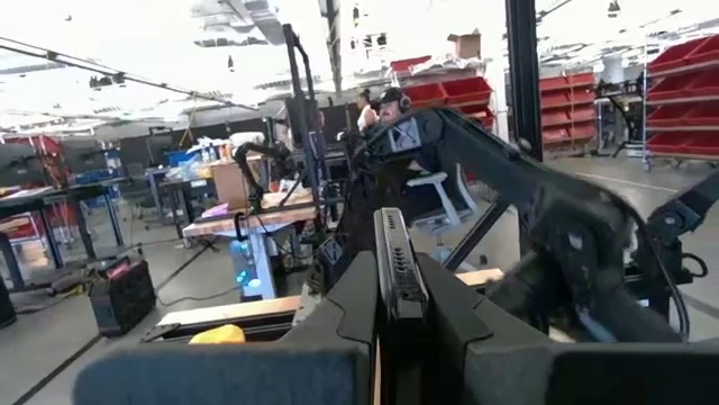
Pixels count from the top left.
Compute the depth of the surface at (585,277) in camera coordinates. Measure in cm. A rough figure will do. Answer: ~31 centimetres
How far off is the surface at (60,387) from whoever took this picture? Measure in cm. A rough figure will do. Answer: ~198 centimetres
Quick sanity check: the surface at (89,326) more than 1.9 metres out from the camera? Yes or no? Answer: yes
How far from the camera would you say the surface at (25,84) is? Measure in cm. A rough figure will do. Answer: ~398 centimetres
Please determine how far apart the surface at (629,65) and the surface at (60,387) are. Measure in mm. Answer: ~6505 millimetres
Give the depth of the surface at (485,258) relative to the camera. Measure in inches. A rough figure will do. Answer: ~111 inches
